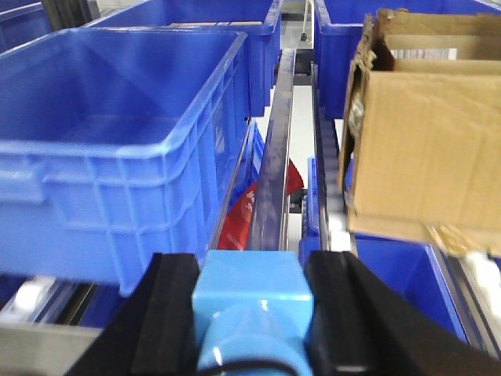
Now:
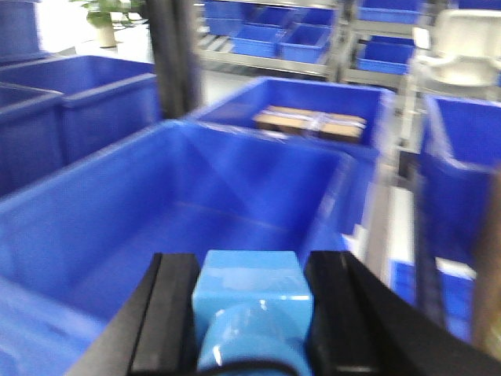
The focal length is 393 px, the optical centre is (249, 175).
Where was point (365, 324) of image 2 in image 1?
on the gripper
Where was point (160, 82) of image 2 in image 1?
[48, 4]
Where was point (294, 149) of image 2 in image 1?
[191, 37]
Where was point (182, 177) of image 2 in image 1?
[89, 87]
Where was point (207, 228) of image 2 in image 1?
[125, 131]
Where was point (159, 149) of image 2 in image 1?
[56, 56]
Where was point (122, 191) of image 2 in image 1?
[26, 96]
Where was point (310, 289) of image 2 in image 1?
on the gripper
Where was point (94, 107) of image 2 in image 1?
out of view
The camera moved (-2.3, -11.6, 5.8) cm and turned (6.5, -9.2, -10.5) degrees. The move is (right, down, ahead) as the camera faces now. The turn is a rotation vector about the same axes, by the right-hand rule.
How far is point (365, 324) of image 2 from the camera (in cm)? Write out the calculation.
In image 1: it moves with the camera, so can't triangulate
Depth: about 8.7 cm
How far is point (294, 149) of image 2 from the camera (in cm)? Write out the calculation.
In image 1: (191, 37)
Lens distortion: small
Corrected for the turn = (191, 37) rotated by (-6.5, 9.2, 10.5) degrees = (276, 84)
Shift in y = 84 - 149 = -65 px
Pixels from centre = 84 - 175 = -91 px
Depth = (focal length * move down - pixels from centre * move ahead) / shift = (393 * (-11.6) - (-91) * 5.8) / (-65) = (-4558.8 - (-527.8)) / (-65) = -4031 / (-65) = 62.0 cm
